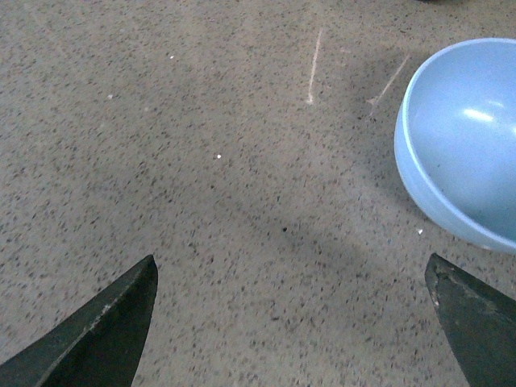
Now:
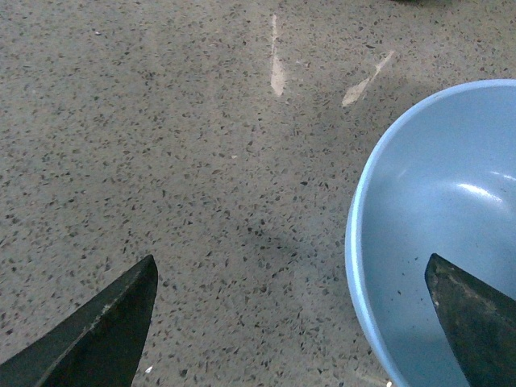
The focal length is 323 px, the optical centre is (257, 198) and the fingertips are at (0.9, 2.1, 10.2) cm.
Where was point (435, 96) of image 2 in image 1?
[447, 48]
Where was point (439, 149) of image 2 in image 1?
[454, 86]
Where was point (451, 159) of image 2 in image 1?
[464, 94]
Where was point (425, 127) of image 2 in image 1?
[444, 71]
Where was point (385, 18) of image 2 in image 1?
[413, 12]
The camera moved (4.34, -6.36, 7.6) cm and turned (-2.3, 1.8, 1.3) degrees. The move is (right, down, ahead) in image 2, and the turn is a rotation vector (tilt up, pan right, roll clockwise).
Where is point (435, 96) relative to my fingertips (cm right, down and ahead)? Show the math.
Same point in image 1: (447, 48)
Lens distortion: small
Without the rotation = (447, 48) rotated by (2.3, -1.8, -1.3) degrees = (434, 31)
Disparity in y = 31 - 96 = -65 px
Pixels from centre = 31 - 198 = -167 px
Depth = (focal length * move down - pixels from centre * move ahead) / disparity = (323 * (-6.36) - (-167) * 7.6) / (-65) = (-2054.28 - (-1269.2)) / (-65) = -785.08 / (-65) = 12.1 cm
Right of the camera = (x - centre x) * depth / focal length = (435 - 257) * 12.1 / 323 = 6.7 cm
Down from the camera = (y - centre y) * depth / focal length = (96 - 198) * 12.1 / 323 = -3.8 cm
Offset = (right, down, depth) - fingertips = (6.7, -3.8, 12.1) - (0.9, 2.1, 10.2) = (5.8, -5.9, 1.9) cm
Between the fingers? no
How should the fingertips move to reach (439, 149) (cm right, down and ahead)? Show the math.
Same point in image 1: (454, 86)
Lens distortion: small
Without the rotation = (454, 86) rotated by (2.3, -1.8, -1.3) degrees = (440, 69)
Disparity in y = 69 - 149 = -80 px
Pixels from centre = 69 - 198 = -129 px
Depth = (focal length * move down - pixels from centre * move ahead) / disparity = (323 * (-6.36) - (-129) * 7.6) / (-80) = (-2054.28 - (-980.4)) / (-80) = -1073.88 / (-80) = 13.4 cm
Right of the camera = (x - centre x) * depth / focal length = (439 - 257) * 13.4 / 323 = 7.6 cm
Down from the camera = (y - centre y) * depth / focal length = (149 - 198) * 13.4 / 323 = -2.0 cm
Offset = (right, down, depth) - fingertips = (7.6, -2.0, 13.4) - (0.9, 2.1, 10.2) = (6.7, -4.1, 3.2) cm
Between the fingers? no
